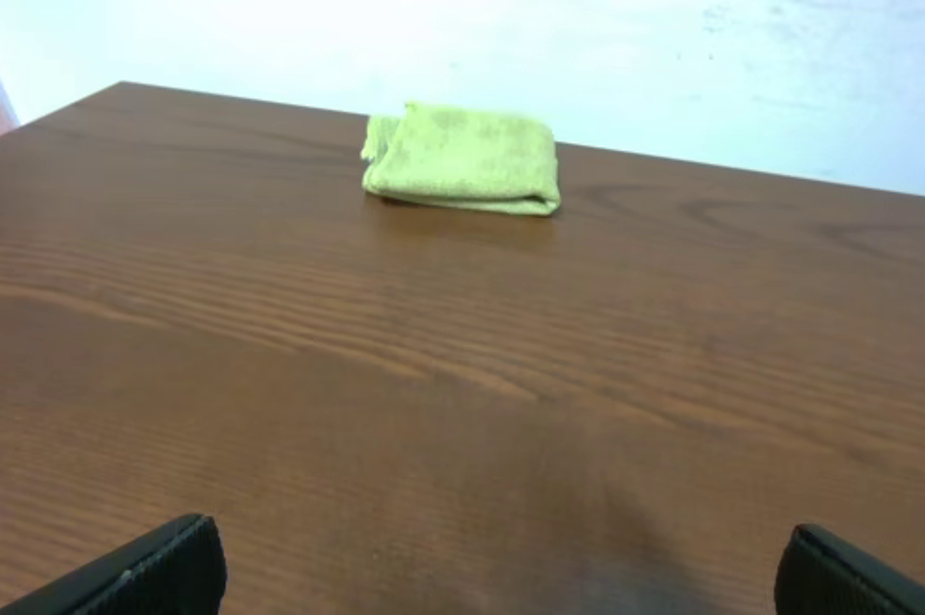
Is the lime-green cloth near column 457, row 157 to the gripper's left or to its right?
left
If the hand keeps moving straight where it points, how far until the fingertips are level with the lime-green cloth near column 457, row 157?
around 41.5 cm
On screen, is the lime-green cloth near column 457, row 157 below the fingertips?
no
